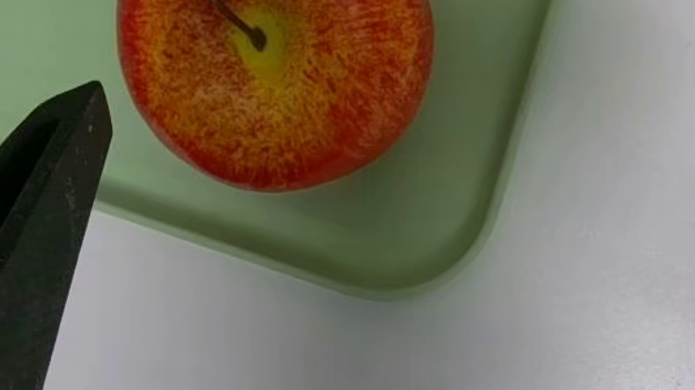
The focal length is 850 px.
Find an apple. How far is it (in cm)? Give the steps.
Position in the image: (276, 30)
Edge pixels: (118, 34), (433, 34)
Span in the image = 433 − 118 = 315 px
Real span ≈ 7.4 cm
Distance from the camera = focal length × real span ÷ span in the image = 850 × 7.4 ÷ 315 = 20.0 cm
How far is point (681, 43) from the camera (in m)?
0.24
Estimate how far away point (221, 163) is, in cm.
19.8
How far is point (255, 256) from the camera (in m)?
0.26
